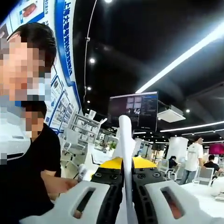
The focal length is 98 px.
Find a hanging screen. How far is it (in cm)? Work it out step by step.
Pixel: (132, 110)
Endpoints: (132, 128), (133, 94)
Size in pixels = √((133 − 132)² + (128 − 94)²) = 34 px
Actual size ≈ 33.3 cm
Depth = focal length × actual size ÷ size in pixels = 98 × 33.3 ÷ 34 = 96.0 cm
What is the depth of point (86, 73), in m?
2.885
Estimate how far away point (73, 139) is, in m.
2.467
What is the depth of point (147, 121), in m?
0.834
